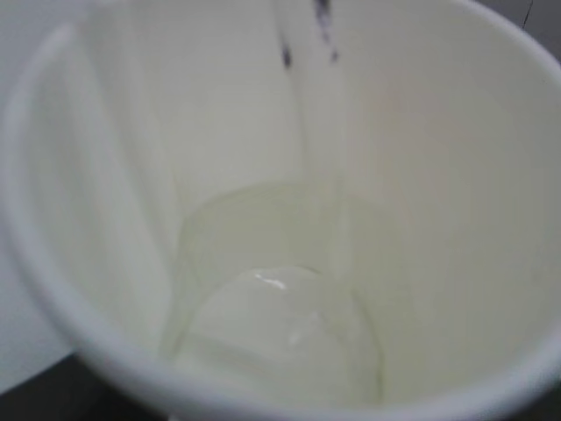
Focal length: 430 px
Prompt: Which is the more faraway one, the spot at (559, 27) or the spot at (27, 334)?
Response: the spot at (559, 27)

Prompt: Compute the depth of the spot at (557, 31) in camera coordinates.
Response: 22.8 inches

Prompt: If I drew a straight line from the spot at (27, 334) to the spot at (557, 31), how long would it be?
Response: 26.9 inches

